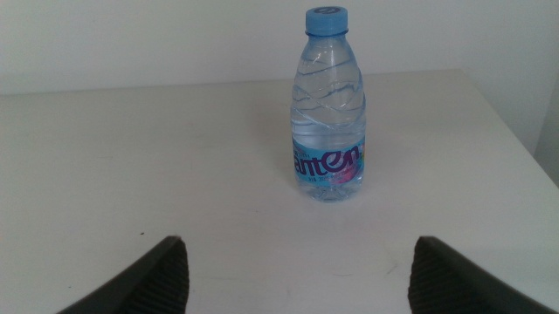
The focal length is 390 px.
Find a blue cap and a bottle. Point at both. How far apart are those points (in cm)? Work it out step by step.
Blue cap: pixel (327, 17), depth ≈ 28.1 cm
Bottle: pixel (328, 103), depth ≈ 31.0 cm
Offset in the image plane ≈ 5.7 cm
Depth offset = 31.0 - 28.1 = 2.9 cm
Distance = sqrt(offset in the image plane^2 + depth offset^2) = sqrt(5.7^2 + 2.9^2) = 6.4 cm
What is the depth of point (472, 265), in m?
0.10
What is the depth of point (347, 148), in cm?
33.5
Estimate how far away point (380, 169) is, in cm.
40.6
